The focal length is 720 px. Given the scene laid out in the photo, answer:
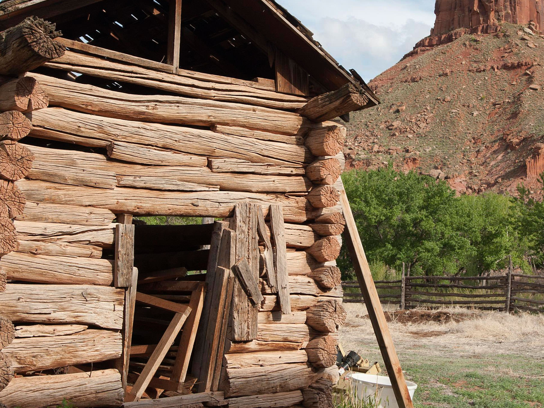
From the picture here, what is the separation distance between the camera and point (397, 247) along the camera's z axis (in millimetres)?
29317

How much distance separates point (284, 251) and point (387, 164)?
26842 millimetres

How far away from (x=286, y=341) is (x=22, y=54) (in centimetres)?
328

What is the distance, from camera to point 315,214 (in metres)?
6.84

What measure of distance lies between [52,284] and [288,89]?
9.50ft

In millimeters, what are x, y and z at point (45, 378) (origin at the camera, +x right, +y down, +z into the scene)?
(-1602, 1244, 5274)

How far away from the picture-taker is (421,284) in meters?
25.4

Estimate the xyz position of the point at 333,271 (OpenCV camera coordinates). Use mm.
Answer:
(592, 646, 6825)

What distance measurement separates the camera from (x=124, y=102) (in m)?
5.84

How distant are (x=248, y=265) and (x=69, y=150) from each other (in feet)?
5.70

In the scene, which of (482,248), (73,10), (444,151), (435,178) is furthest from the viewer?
(444,151)

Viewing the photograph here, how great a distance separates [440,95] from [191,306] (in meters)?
63.4

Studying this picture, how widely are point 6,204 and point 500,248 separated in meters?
27.8

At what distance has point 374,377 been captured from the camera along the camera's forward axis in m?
7.96

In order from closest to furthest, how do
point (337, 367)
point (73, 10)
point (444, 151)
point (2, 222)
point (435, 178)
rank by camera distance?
1. point (2, 222)
2. point (73, 10)
3. point (337, 367)
4. point (435, 178)
5. point (444, 151)

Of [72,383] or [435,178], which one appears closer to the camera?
[72,383]

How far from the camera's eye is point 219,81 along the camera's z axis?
21.1ft

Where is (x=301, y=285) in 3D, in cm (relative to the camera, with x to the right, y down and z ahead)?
(28, 76, 668)

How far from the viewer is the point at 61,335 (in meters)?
5.36

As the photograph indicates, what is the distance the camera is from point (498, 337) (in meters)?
16.7

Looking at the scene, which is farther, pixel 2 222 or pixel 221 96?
pixel 221 96

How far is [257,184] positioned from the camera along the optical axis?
6505 mm

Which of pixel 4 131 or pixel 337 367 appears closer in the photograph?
pixel 4 131
